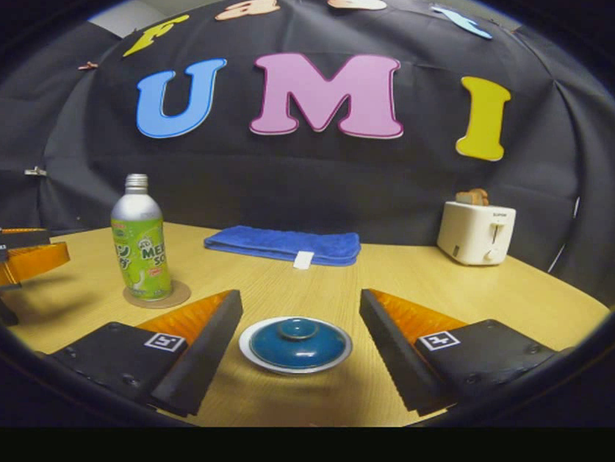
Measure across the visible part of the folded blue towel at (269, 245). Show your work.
Physical size ~ 34.1 cm
Opposite edges: (204, 242), (359, 251)
Size in pixels = sqrt((359 - 204)**2 + (251 - 242)**2) = 155 px
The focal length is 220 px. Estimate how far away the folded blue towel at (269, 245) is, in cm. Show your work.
Distance from the camera = focal length * physical size / size in pixels = 220 * 34.1 / 155 = 48.4 cm
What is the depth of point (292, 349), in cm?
12.1
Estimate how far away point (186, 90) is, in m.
0.443
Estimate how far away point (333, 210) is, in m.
0.552
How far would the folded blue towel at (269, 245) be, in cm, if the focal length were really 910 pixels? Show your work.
Distance from the camera = focal length * physical size / size in pixels = 910 * 34.1 / 155 = 200.2 cm
